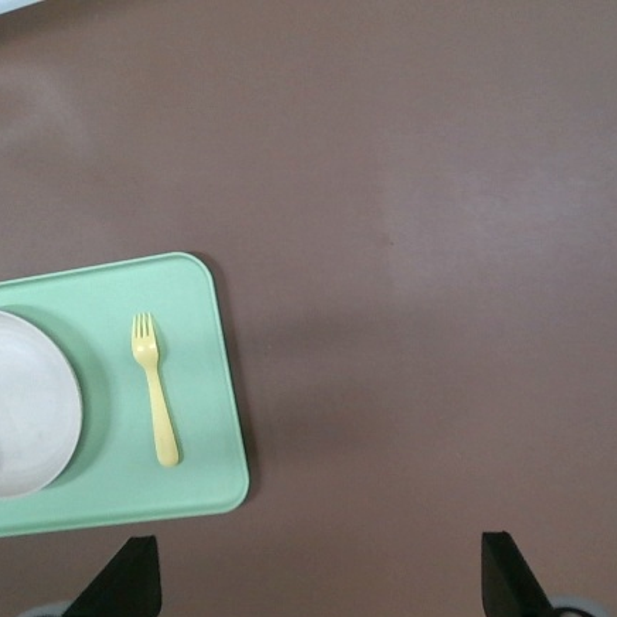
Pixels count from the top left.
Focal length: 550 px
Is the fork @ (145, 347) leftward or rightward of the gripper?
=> left
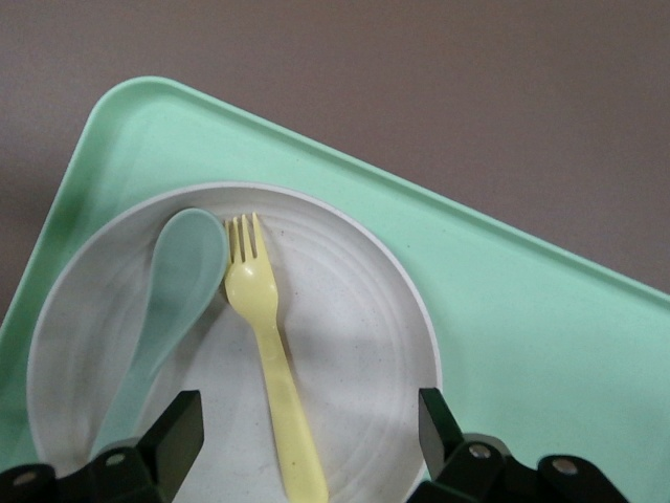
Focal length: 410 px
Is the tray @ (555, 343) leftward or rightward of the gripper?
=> right
